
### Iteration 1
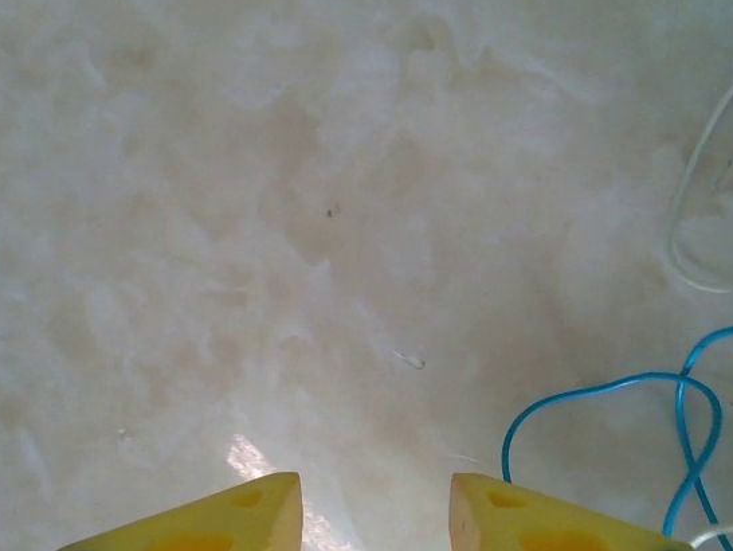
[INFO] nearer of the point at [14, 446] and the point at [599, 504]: The point at [599, 504]

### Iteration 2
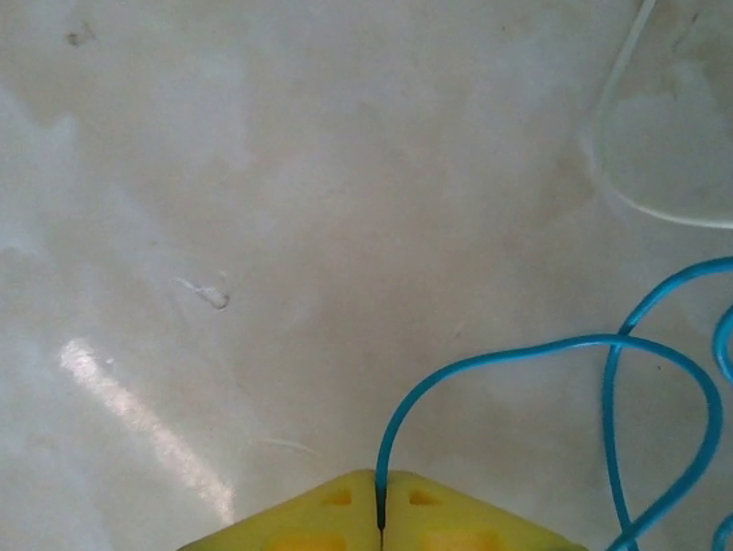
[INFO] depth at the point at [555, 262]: 10.2 centimetres

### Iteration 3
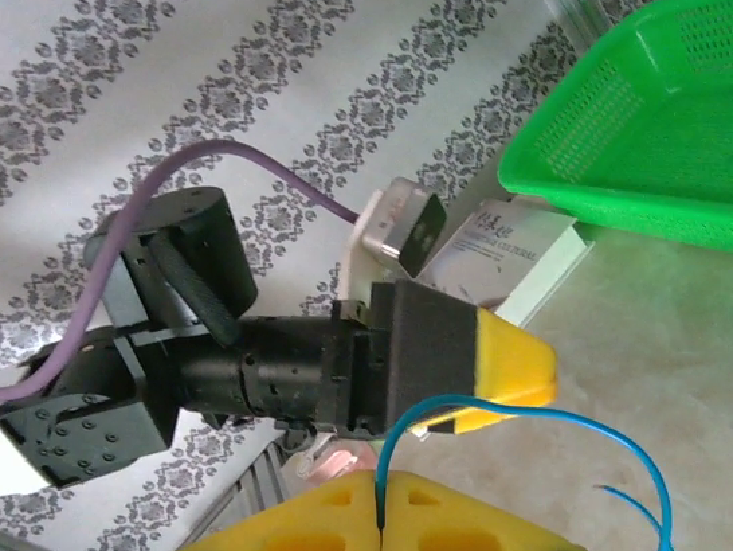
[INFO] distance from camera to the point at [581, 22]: 72.6 centimetres
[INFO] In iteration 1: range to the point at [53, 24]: 23.0 centimetres
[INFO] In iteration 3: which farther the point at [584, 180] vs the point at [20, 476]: The point at [584, 180]

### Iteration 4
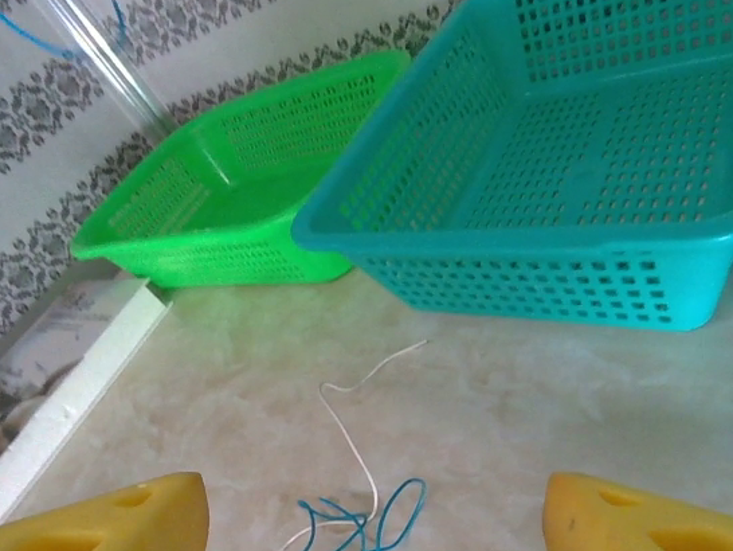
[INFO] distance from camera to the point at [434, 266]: 30.3 centimetres
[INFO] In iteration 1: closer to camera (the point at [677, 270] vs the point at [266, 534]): The point at [266, 534]
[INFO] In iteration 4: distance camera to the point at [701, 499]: 22.2 centimetres

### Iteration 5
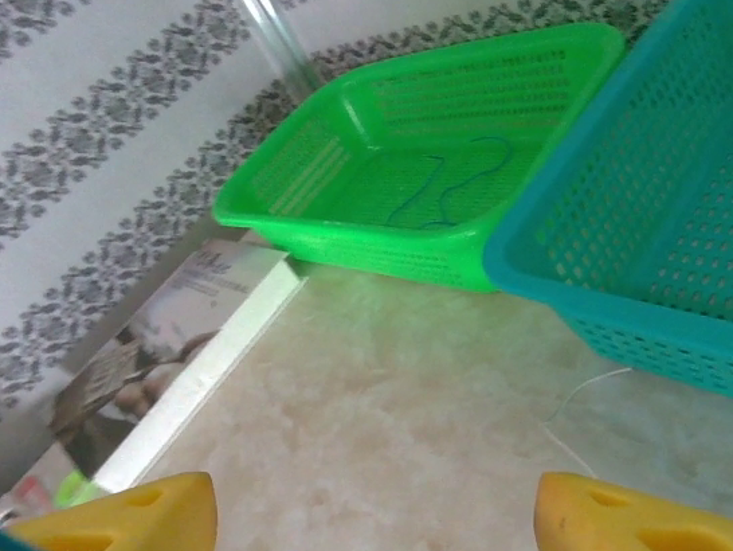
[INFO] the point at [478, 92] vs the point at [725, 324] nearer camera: The point at [725, 324]
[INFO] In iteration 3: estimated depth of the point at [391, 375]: 19.8 centimetres
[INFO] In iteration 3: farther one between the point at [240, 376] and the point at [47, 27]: The point at [47, 27]
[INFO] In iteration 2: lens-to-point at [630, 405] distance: 10.1 centimetres
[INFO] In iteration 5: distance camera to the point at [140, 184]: 67.3 centimetres
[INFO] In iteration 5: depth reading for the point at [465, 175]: 54.3 centimetres
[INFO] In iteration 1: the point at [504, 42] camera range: 17.6 centimetres
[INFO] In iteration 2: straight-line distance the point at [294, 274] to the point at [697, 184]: 8.0 centimetres
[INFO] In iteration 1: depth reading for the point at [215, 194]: 19.3 centimetres
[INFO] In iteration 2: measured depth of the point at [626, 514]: 10.0 centimetres
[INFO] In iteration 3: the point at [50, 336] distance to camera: 61.9 centimetres
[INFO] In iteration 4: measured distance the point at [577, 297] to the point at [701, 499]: 10.9 centimetres
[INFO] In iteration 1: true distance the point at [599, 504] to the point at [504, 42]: 14.5 centimetres
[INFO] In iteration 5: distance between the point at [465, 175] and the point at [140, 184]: 40.8 centimetres
